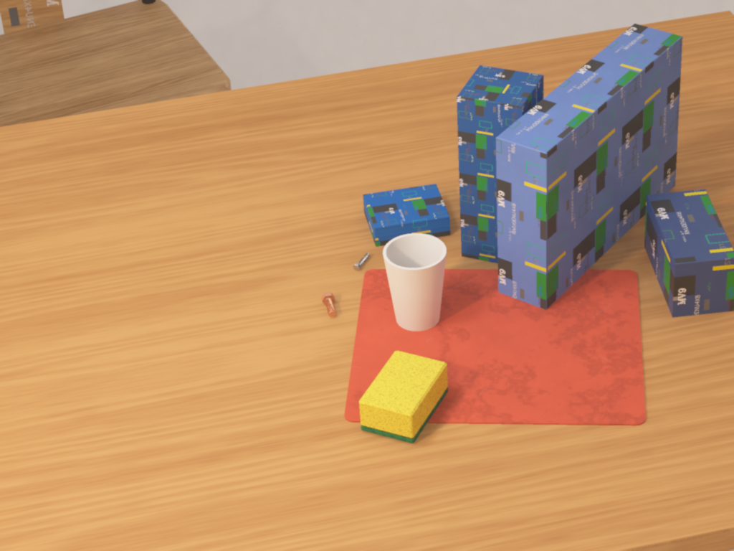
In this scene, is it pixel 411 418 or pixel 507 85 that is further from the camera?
pixel 507 85

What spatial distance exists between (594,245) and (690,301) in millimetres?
134

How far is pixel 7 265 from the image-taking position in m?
2.088

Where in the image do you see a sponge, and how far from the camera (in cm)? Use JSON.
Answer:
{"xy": [403, 397], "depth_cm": 179.8}

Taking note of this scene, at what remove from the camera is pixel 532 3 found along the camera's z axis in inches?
179.55

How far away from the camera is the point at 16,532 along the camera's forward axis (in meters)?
1.729

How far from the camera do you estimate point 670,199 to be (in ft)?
6.554

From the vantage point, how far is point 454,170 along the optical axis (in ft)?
7.211

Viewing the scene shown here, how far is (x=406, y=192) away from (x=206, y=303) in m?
0.273

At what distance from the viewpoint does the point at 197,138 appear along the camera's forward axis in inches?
90.16

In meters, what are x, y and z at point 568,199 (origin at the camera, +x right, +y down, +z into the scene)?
(0.208, -0.078, 1.921)

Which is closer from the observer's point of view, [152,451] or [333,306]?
[152,451]

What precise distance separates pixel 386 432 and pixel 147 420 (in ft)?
0.796

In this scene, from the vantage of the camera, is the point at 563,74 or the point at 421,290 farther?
the point at 563,74

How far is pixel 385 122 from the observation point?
7.533 feet

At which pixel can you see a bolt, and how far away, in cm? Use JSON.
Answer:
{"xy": [329, 303], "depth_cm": 197.9}

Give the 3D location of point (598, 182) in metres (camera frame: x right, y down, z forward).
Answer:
(0.245, -0.098, 1.969)

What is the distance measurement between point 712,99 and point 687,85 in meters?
0.046

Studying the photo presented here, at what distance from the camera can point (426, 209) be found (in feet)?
6.842
